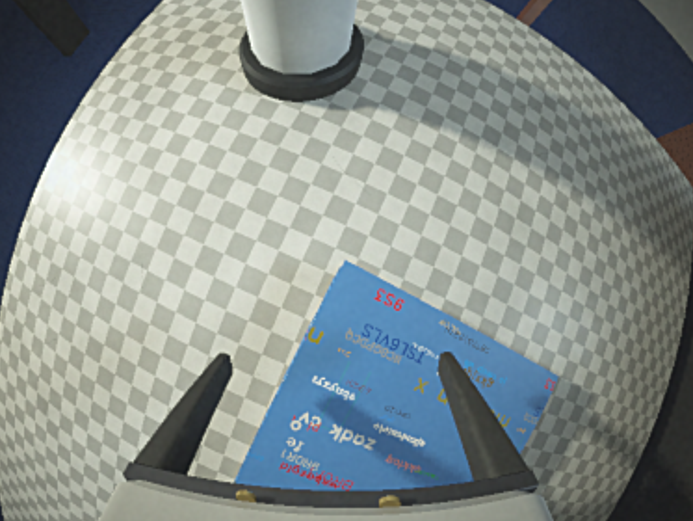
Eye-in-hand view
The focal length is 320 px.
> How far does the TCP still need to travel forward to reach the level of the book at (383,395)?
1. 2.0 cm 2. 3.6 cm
1. 2.0 cm
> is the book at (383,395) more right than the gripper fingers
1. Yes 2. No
1. Yes
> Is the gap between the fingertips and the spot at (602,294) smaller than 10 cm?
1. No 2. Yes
1. No
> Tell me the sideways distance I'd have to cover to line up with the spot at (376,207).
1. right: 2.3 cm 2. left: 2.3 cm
1. right: 2.3 cm
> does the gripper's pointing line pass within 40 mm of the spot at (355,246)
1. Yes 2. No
1. Yes
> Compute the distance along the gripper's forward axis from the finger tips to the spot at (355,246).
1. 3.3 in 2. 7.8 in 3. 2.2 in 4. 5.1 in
1. 3.3 in
